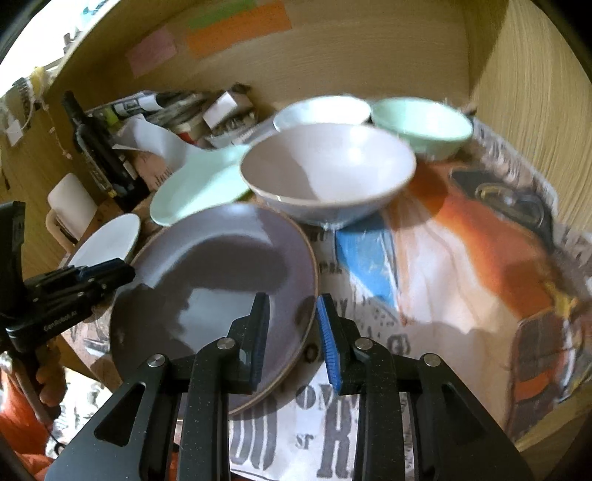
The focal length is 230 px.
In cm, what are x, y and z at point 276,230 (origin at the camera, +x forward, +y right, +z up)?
(17.1, -0.9, 1.1)

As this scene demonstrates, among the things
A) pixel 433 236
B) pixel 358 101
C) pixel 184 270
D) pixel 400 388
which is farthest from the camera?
pixel 358 101

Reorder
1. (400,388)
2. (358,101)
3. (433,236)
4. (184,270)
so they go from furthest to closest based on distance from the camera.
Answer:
(358,101), (184,270), (433,236), (400,388)

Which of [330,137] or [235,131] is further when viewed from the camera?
[235,131]

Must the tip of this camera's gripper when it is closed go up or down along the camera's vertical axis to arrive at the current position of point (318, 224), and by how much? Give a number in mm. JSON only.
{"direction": "up", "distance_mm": 53}

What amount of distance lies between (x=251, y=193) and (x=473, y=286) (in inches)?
8.88

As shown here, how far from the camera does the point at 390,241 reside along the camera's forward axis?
0.522 ft

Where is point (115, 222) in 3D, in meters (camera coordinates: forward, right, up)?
(0.285, -0.272, 0.037)

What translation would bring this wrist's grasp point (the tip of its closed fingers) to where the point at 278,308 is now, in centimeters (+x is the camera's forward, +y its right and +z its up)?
(1.2, -0.7, -0.3)

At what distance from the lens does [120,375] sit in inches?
3.97

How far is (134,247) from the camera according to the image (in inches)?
8.79

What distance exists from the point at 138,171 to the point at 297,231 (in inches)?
13.42

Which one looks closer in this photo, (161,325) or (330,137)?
(161,325)

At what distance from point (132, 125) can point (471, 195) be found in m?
0.490

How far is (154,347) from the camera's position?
138 mm

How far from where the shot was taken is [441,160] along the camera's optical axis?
0.213m

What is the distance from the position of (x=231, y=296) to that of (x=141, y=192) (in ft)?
1.016

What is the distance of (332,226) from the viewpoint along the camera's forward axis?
173 millimetres

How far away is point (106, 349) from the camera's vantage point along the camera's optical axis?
0.153 meters

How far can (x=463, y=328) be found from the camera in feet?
0.324

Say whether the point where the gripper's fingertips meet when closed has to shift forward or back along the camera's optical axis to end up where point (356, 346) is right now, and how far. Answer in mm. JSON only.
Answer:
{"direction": "back", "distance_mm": 53}

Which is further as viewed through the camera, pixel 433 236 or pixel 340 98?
pixel 340 98

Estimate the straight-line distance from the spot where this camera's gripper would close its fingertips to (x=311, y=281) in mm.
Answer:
20

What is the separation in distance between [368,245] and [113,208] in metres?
0.449

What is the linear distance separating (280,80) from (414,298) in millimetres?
386

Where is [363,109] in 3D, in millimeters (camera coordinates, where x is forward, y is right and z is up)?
(263, 104, 188)

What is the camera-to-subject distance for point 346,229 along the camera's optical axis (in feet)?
0.589
